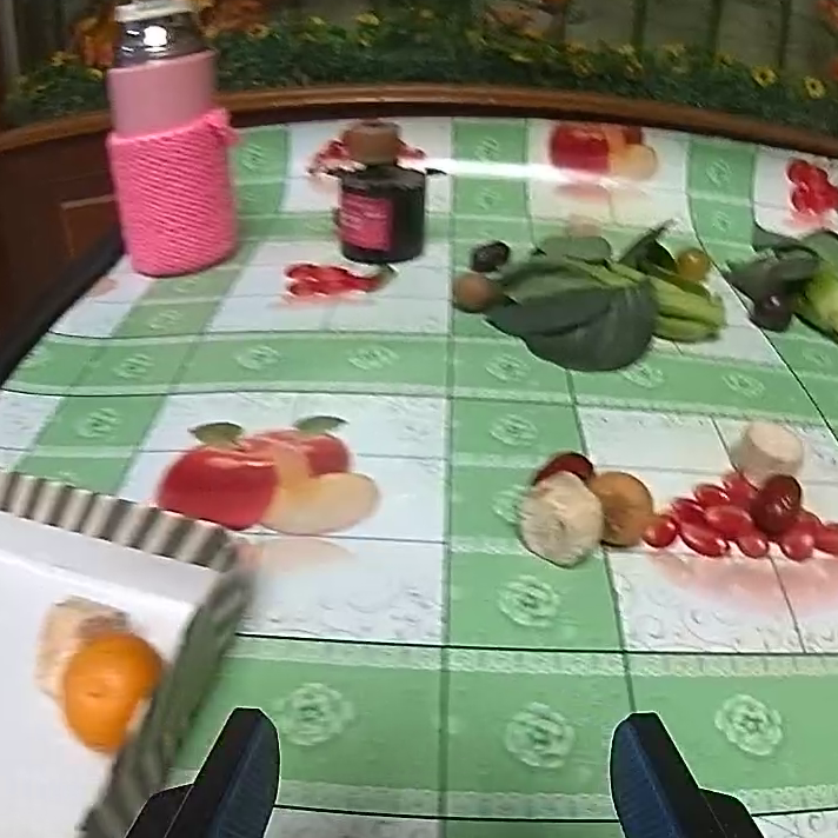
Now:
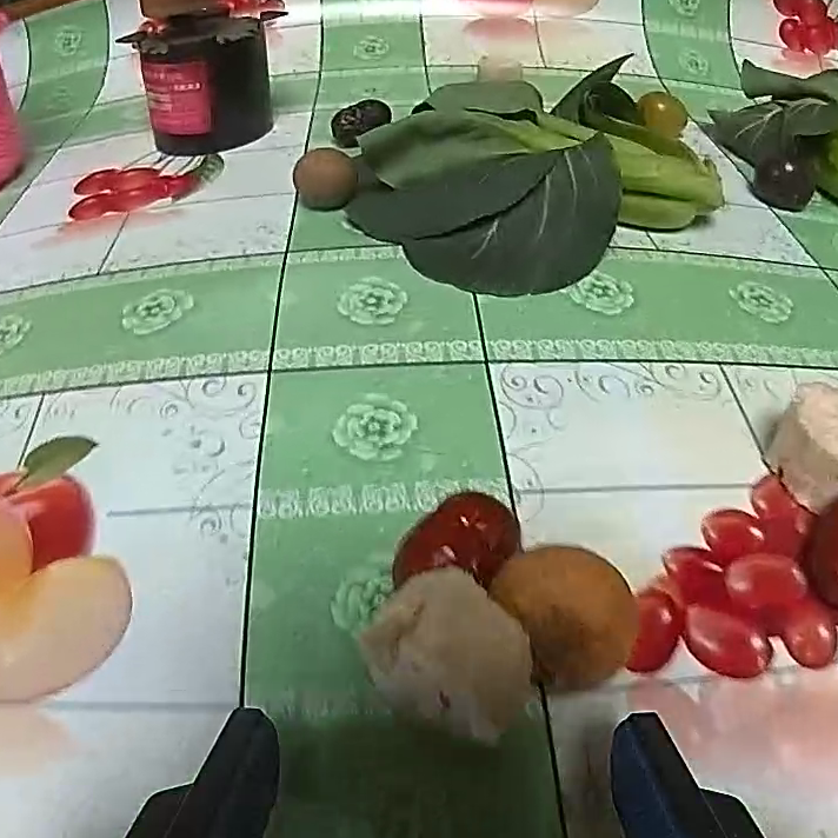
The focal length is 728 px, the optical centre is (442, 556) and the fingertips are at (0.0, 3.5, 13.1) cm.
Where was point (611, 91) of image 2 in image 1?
[657, 248]
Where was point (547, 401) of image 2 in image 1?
[609, 427]
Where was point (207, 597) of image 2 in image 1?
[423, 496]
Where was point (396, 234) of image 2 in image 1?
[518, 331]
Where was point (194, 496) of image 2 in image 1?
[410, 451]
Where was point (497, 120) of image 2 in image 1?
[583, 264]
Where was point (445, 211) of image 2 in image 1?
[550, 319]
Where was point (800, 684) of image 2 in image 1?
[746, 564]
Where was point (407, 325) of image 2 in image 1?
[529, 382]
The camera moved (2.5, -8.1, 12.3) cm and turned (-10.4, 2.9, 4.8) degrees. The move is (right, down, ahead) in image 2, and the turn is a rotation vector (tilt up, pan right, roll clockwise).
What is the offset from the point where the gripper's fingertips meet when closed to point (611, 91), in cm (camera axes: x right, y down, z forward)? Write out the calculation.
Match in image 1: (657, 248)
Lens distortion: too large to triangulate
Depth by eye ≈ 24.6 cm
Right of the camera ≈ 6.9 cm
Down from the camera ≈ -18.9 cm
From the fingertips = (right, down, depth) - fingertips = (6.9, -18.9, 24.6) - (0.0, 3.5, 13.1) = (6.9, -22.4, 11.5) cm
Would the fingertips close on that exact spot? no
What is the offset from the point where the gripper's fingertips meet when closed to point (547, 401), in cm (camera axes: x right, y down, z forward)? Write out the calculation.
Match in image 1: (609, 427)
Lens distortion: small
With the camera's turn undone = (609, 427) rotated by (10.4, -2.9, -4.8) degrees = (561, 274)
Shift in y = 274 - 401 = -127 px
Pixels from centre = 274 - 556 = -282 px
Depth = (focal length × move down - pixels from centre × move ahead) / shift = (728 × (-8.1) - (-282) × 12.3) / (-127) = (-5896.8 - (-3468.6)) / (-127) = -2428.2 / (-127) = 19.1 cm
Right of the camera = (x - centre x) × depth / focal length = (547 - 442) × 19.1 / 728 = 2.8 cm
Down from the camera = (y - centre y) × depth / focal length = (401 - 556) × 19.1 / 728 = -4.1 cm
From the fingertips = (right, down, depth) - fingertips = (2.8, -4.1, 19.1) - (0.0, 3.5, 13.1) = (2.8, -7.6, 6.0) cm
Would the fingertips close on that exact spot? no
